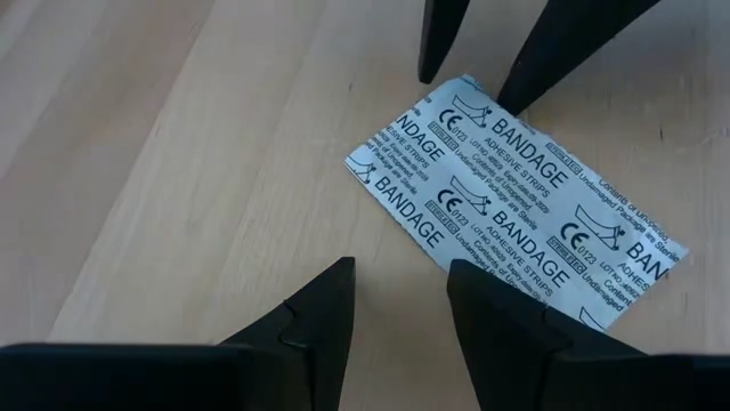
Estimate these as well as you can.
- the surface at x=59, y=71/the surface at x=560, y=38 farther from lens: The surface at x=59, y=71
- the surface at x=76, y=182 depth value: 0.132 m
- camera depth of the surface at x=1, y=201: 0.132 m
